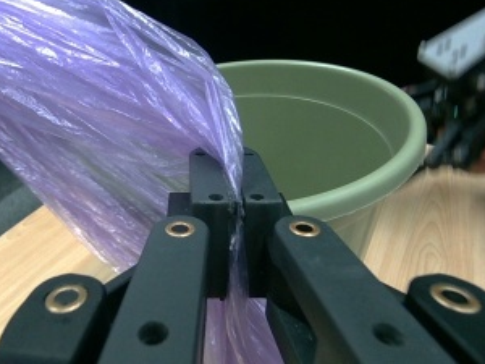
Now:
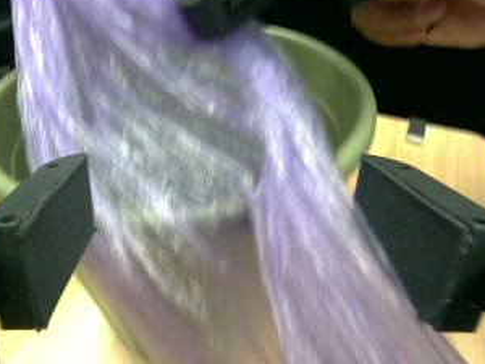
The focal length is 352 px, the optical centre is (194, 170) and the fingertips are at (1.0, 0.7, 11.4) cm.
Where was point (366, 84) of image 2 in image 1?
[414, 105]
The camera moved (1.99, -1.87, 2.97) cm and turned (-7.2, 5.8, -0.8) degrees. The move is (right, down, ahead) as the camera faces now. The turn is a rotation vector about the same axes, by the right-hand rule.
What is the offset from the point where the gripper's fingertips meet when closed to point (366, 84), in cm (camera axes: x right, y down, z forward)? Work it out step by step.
Same point in image 1: (414, 105)
Lens distortion: small
Without the rotation = (414, 105) rotated by (7.2, -5.8, 0.8) degrees = (374, 66)
Disparity in y = 66 - 84 = -18 px
Pixels from centre = 66 - 170 = -104 px
Depth = (focal length * move down - pixels from centre * move ahead) / disparity = (352 * (-1.87) - (-104) * 2.97) / (-18) = (-658.24 - (-308.88)) / (-18) = -349.36 / (-18) = 19.4 cm
Right of the camera = (x - centre x) * depth / focal length = (366 - 194) * 19.4 / 352 = 9.5 cm
Down from the camera = (y - centre y) * depth / focal length = (84 - 170) * 19.4 / 352 = -4.7 cm
Offset = (right, down, depth) - fingertips = (9.5, -4.7, 19.4) - (1.0, 0.7, 11.4) = (8.5, -5.4, 8.0) cm
Between the fingers? no
